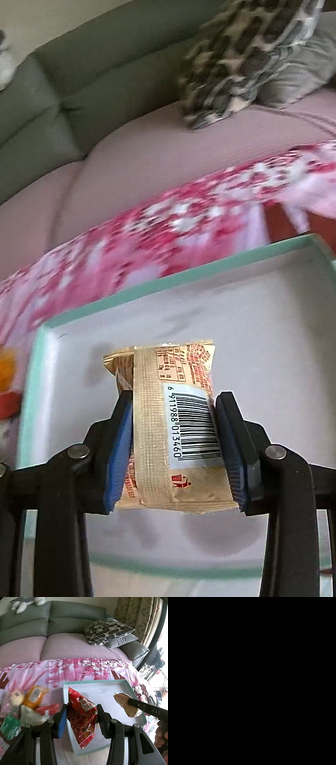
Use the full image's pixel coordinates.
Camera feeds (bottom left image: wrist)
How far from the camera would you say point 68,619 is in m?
0.73

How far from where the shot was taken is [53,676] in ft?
1.03

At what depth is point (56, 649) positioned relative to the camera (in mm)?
475

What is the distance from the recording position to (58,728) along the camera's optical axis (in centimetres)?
6.6

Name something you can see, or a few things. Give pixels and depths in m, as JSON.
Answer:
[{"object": "teal-rimmed tray", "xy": [65, 699], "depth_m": 0.243}]

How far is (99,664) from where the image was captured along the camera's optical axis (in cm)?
44.5

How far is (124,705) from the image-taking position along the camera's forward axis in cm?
19.1

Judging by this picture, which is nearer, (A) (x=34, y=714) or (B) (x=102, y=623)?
(A) (x=34, y=714)

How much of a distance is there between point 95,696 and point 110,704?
0.210ft

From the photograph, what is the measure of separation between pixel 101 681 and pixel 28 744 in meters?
0.30

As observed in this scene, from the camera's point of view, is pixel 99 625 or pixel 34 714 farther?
pixel 99 625

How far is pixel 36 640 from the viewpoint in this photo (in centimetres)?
58.8

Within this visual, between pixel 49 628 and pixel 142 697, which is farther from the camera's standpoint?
pixel 49 628

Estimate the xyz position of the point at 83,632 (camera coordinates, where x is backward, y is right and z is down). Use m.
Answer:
(-0.828, -0.001, -0.587)

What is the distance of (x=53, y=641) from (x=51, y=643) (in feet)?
0.14

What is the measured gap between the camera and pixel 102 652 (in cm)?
54.8

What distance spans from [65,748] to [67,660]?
386mm

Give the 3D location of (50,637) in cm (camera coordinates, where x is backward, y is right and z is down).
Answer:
(-69.6, -35.1, -46.9)
